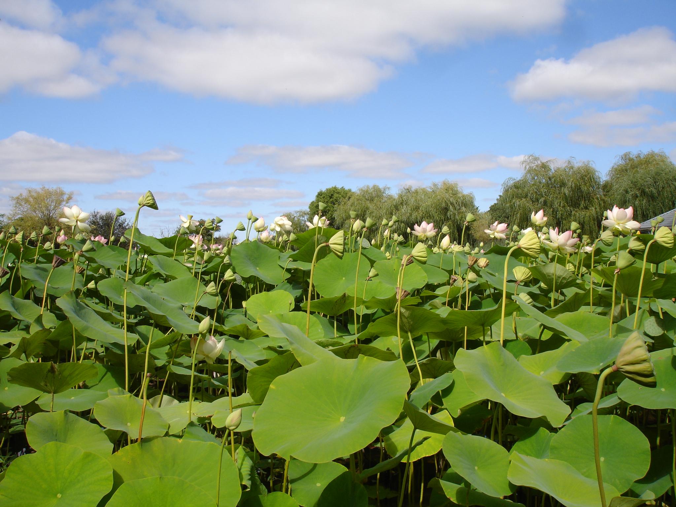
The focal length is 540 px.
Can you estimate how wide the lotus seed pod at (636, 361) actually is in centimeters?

~11 centimetres

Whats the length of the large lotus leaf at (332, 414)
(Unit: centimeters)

~42 centimetres

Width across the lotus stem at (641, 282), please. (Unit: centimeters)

~1 centimetre

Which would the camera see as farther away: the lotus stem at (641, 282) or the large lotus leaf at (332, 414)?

The lotus stem

